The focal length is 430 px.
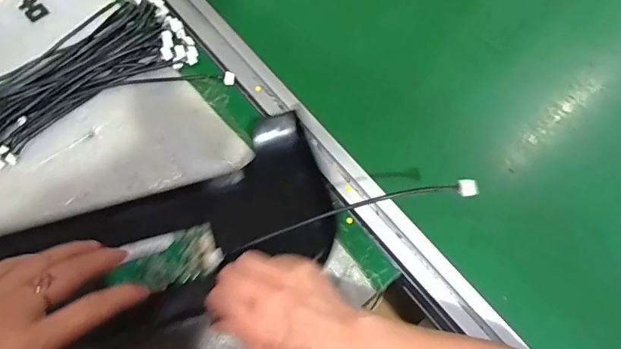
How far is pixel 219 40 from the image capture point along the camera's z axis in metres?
0.566

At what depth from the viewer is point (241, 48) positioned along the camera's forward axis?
57.2 centimetres

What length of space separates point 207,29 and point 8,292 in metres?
0.411

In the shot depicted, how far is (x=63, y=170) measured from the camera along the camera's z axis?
19.02 inches

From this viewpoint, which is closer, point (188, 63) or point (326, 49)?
point (188, 63)

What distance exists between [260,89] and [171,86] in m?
0.107

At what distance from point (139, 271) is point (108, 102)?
224 mm

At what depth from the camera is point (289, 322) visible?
324 millimetres

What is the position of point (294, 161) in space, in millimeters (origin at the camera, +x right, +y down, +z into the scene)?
(-17, -14, 444)

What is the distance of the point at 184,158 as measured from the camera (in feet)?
1.618

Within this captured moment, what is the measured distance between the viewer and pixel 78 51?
522 mm

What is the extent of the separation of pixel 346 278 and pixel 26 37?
1.607 feet

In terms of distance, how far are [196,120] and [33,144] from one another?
0.182 metres

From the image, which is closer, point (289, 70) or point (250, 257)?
point (250, 257)

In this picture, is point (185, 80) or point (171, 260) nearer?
point (171, 260)

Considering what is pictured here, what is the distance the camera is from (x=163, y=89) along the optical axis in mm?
522

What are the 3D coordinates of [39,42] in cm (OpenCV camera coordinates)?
(-33.8, -16.5, 54.3)

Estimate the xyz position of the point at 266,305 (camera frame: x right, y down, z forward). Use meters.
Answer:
(-0.033, 0.098, 0.324)

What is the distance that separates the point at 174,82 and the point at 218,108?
64 millimetres

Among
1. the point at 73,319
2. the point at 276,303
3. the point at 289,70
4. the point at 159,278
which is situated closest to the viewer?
the point at 73,319

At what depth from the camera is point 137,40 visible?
1.768ft

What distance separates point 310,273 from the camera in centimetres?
34.6

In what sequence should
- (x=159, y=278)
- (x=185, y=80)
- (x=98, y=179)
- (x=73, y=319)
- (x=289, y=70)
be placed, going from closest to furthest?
(x=73, y=319) → (x=159, y=278) → (x=98, y=179) → (x=185, y=80) → (x=289, y=70)
